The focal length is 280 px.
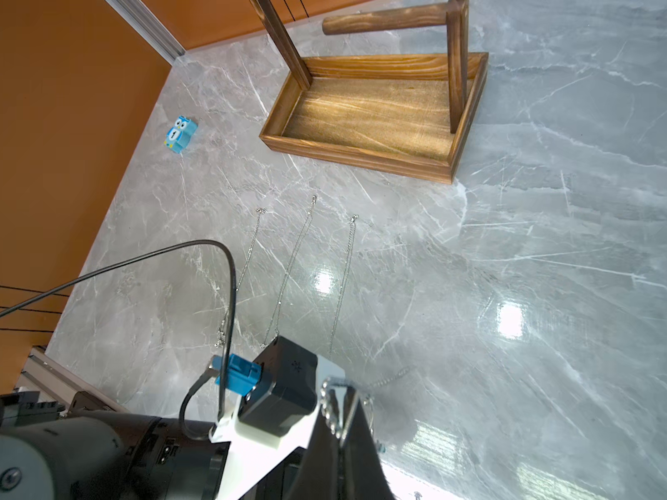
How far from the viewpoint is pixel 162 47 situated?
28.93 inches

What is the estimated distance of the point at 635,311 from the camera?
9.35 inches

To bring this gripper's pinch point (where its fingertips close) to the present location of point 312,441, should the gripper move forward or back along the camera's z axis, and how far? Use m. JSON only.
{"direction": "back", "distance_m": 0.024}

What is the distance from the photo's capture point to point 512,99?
337mm

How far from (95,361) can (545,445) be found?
2.159 feet

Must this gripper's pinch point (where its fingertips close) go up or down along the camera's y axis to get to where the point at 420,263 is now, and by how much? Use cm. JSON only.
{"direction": "up", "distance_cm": 3.4}

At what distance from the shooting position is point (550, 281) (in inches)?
10.59

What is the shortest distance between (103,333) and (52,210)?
0.945 ft

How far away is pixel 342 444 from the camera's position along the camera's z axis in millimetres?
72

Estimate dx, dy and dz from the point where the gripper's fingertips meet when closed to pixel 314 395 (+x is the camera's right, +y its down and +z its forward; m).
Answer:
(-0.012, 0.017, 0.041)

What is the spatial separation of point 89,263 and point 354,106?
624 millimetres

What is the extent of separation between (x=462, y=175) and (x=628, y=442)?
267mm

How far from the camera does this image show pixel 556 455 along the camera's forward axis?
233 mm

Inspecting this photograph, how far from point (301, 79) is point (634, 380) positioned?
1.766ft

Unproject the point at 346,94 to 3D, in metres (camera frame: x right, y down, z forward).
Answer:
(0.021, -0.235, 0.450)

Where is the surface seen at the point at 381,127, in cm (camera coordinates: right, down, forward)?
(7.0, -16.6, 40.2)

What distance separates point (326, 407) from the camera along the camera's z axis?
8.4cm

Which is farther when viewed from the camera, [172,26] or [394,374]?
[172,26]

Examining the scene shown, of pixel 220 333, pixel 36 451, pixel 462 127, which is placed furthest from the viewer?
pixel 220 333

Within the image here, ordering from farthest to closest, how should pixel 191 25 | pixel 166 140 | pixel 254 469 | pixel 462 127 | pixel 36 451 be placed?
pixel 191 25
pixel 166 140
pixel 462 127
pixel 254 469
pixel 36 451

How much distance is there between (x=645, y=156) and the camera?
26.6 centimetres

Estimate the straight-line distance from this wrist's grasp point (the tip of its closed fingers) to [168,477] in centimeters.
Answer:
14.1

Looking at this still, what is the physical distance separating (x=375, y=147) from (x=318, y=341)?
0.848ft

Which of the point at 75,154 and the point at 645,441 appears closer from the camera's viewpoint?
the point at 645,441

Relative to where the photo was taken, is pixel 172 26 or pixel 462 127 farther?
pixel 172 26

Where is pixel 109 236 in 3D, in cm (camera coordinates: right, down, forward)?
(-47.8, -2.8, 61.2)

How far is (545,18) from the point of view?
35.1cm
